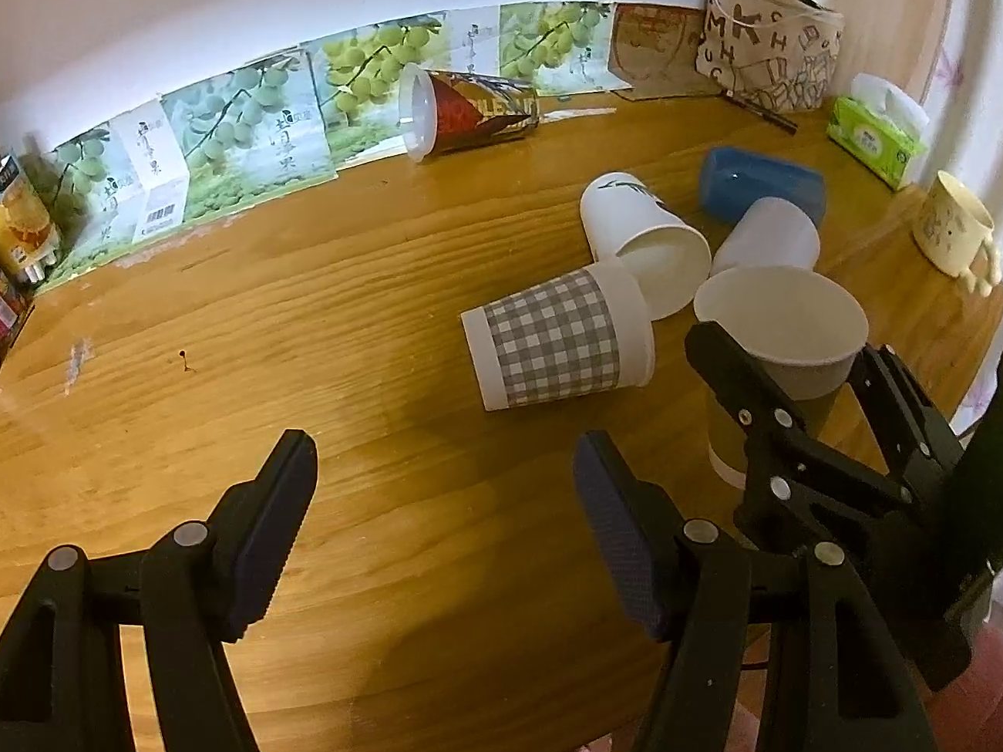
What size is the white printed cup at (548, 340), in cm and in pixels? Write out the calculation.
Actual size ≈ 8.4 cm
Edge pixels: (472, 359), (649, 316)
Size in the image = √((649 - 472)² + (359 - 316)²) = 182 px
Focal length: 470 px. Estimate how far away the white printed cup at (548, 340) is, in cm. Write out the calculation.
Depth = focal length · actual size / size in the image = 470 · 8.4 / 182 = 21.7 cm
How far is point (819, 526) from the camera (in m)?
0.082
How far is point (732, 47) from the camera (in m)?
0.450
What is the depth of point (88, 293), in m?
0.340
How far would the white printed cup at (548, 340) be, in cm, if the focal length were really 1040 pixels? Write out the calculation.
Depth = focal length · actual size / size in the image = 1040 · 8.4 / 182 = 48.0 cm
